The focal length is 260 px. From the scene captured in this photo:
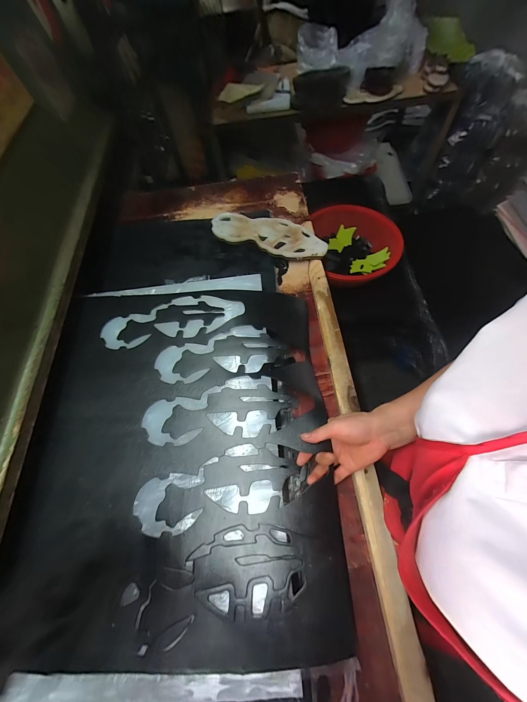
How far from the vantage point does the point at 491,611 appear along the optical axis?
0.529 feet

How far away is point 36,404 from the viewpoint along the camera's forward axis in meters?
0.401

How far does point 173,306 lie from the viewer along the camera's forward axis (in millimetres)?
519

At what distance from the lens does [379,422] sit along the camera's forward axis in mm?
359

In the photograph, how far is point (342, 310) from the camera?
108.6 cm

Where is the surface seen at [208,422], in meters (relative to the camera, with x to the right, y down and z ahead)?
(-0.088, 0.113, 0.417)

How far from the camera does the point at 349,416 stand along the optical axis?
0.376 m

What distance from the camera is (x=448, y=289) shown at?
151.5 cm

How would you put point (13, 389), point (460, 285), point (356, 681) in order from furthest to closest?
point (460, 285) → point (13, 389) → point (356, 681)

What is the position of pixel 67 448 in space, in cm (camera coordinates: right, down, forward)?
(-30.8, 15.4, 41.5)

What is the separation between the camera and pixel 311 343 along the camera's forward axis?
0.524 metres

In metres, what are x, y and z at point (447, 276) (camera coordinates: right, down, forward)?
(1.033, -0.420, 1.480)

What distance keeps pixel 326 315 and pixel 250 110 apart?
1.136 m

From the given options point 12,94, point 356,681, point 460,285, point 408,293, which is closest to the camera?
point 356,681

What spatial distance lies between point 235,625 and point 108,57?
1.196 m

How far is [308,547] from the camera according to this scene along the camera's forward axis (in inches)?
13.38

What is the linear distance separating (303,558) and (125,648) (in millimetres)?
231

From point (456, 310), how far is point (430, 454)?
1.662m

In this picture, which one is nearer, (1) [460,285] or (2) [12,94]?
(2) [12,94]

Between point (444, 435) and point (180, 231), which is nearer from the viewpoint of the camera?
point (444, 435)

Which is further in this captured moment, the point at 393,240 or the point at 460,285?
the point at 460,285

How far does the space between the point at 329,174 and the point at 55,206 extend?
4.764 feet

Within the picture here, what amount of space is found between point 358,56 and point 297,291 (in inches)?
44.57
